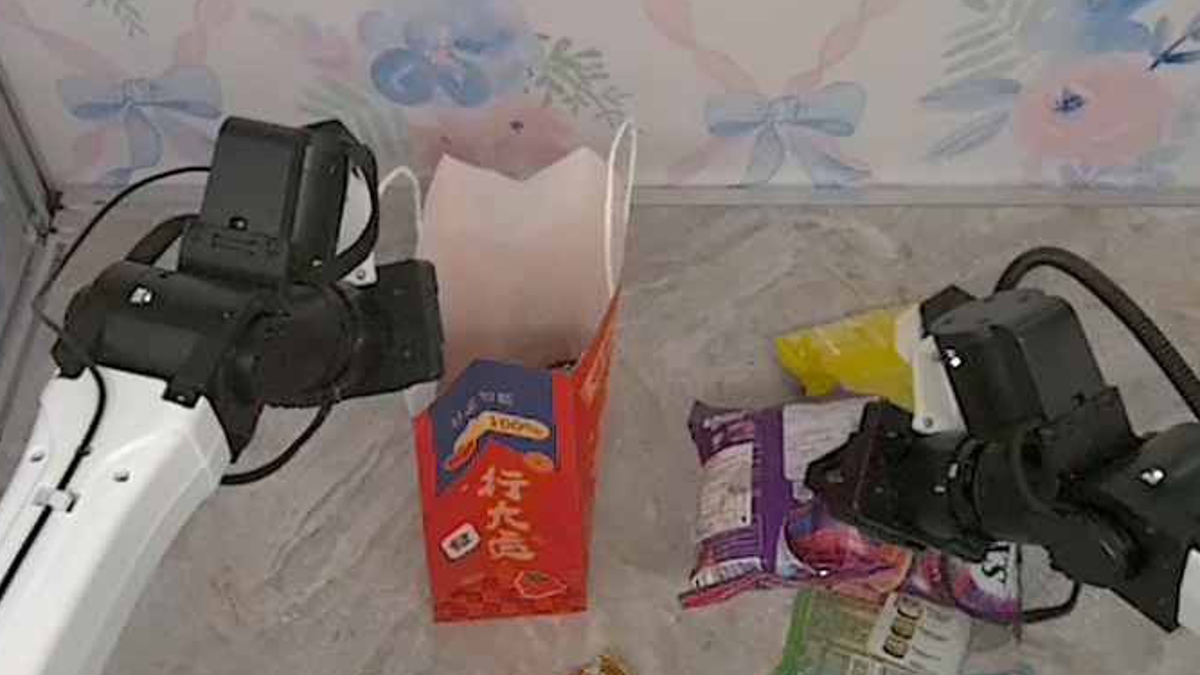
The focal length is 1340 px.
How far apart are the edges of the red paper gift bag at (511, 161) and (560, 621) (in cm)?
32.9
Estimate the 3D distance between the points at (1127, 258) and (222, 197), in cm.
87.7
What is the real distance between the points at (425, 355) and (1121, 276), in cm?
73.2
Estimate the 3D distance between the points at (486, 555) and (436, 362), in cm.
25.2
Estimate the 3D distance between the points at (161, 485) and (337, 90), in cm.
73.3
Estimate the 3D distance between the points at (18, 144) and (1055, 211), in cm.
93.8
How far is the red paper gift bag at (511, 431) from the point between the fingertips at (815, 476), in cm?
18.9
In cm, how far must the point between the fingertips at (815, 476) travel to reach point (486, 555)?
23.5
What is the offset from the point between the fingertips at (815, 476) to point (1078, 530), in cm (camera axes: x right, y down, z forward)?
7.7, -0.1, -23.9
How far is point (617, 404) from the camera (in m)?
1.09
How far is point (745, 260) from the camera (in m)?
1.19
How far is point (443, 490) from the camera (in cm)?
83.7
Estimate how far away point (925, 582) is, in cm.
95.2
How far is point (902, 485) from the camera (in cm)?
72.3
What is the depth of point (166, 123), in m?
1.21
